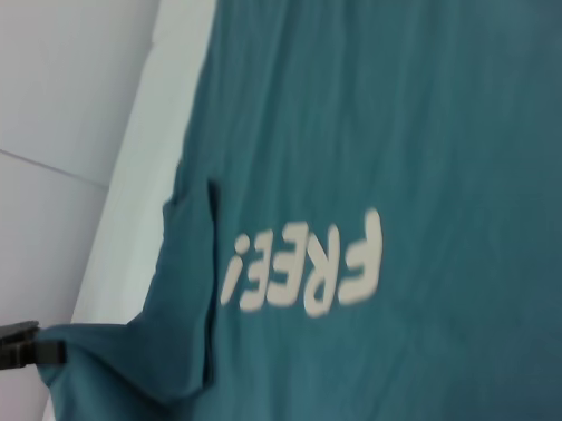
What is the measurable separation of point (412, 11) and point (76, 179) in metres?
0.678

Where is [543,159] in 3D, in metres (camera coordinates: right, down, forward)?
(0.104, -0.020, 0.273)

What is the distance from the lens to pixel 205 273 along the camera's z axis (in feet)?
1.684

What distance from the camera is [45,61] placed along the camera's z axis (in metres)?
0.936

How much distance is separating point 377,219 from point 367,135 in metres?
0.064

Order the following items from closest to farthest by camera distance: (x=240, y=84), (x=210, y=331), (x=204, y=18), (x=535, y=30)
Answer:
1. (x=535, y=30)
2. (x=210, y=331)
3. (x=240, y=84)
4. (x=204, y=18)

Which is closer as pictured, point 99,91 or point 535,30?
point 535,30

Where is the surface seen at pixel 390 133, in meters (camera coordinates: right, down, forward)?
(0.061, -0.043, 0.377)

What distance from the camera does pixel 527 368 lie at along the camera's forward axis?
0.253 metres

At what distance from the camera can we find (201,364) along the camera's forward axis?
1.553 feet

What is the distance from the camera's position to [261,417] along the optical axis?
15.28 inches

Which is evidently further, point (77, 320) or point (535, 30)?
point (77, 320)

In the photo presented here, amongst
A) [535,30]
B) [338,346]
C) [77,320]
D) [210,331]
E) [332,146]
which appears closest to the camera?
[535,30]

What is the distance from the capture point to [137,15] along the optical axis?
1.000m

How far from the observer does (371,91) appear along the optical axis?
0.408m

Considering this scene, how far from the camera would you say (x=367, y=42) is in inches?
16.90

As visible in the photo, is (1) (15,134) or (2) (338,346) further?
(1) (15,134)

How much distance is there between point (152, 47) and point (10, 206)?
312 mm

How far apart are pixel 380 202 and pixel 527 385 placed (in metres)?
0.134

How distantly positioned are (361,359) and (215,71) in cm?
39.9

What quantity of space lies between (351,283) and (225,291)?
147 millimetres

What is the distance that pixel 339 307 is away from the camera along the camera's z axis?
361 millimetres

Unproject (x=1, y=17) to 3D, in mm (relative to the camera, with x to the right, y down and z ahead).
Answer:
(-378, -262, 907)
